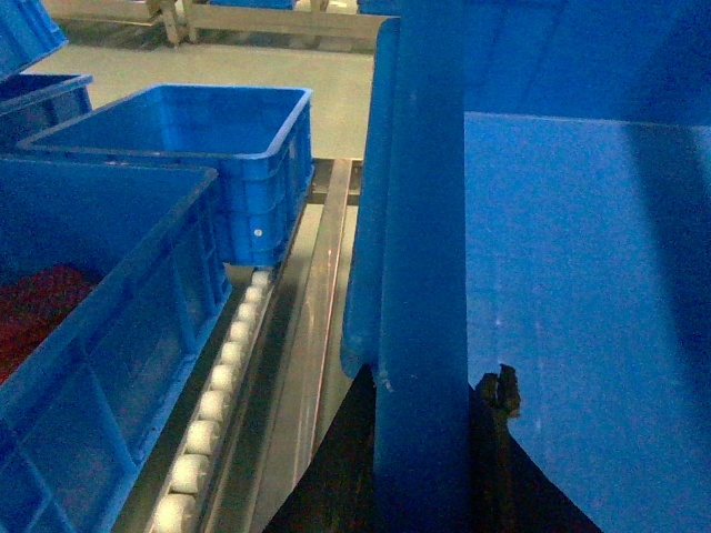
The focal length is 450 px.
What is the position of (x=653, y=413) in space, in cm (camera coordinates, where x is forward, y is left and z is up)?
(22.2, -14.4, -7.0)

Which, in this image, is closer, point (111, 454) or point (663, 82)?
point (663, 82)

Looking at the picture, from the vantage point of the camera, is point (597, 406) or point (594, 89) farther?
point (594, 89)

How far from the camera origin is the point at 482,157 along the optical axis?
297 mm

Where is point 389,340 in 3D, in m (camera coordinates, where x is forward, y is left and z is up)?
(0.078, -0.004, -0.011)

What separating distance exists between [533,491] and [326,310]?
450mm

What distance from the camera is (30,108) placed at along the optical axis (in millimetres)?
746

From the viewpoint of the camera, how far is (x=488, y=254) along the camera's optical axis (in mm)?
267

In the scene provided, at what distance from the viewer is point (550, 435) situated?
0.218 meters

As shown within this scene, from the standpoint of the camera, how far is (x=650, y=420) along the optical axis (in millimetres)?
220

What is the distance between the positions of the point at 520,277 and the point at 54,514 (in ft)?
1.011

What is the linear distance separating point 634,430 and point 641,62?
201mm

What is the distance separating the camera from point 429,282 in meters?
0.082

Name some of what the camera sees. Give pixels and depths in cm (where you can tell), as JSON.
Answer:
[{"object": "metal rail", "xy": [317, 312], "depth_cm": 50.4}, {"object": "empty blue box", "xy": [211, 154]}, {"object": "roller lane", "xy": [223, 376], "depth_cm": 45.2}]

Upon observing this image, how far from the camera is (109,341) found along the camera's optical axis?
1.011 ft

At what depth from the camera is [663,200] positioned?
27.4 cm

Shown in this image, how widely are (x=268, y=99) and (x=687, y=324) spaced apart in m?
0.803
